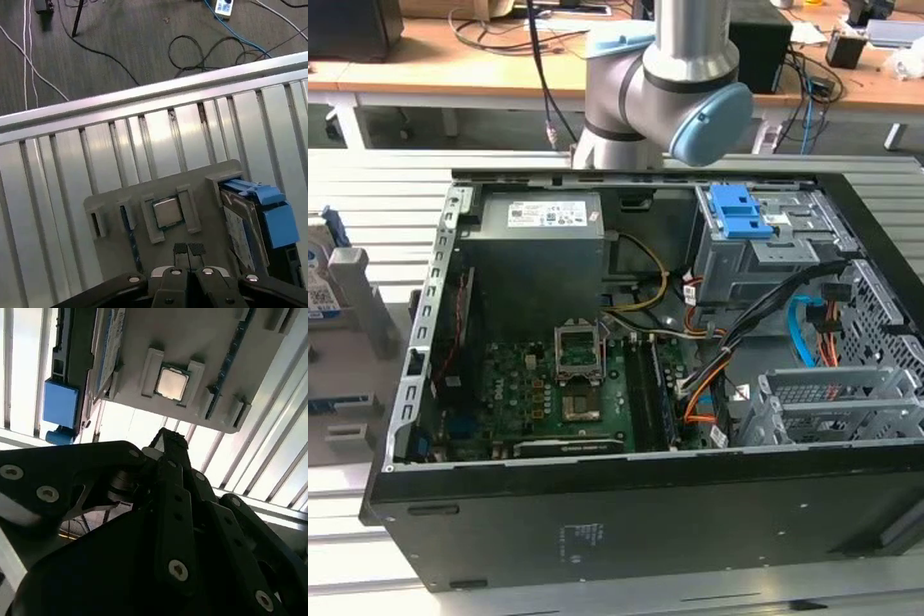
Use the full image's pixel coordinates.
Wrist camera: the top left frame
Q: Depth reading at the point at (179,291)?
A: 94 millimetres or so.
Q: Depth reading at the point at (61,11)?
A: The depth is 1228 millimetres.
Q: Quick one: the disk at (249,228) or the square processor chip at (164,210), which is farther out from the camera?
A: The square processor chip.
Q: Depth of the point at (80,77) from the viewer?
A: Close to 1219 millimetres.
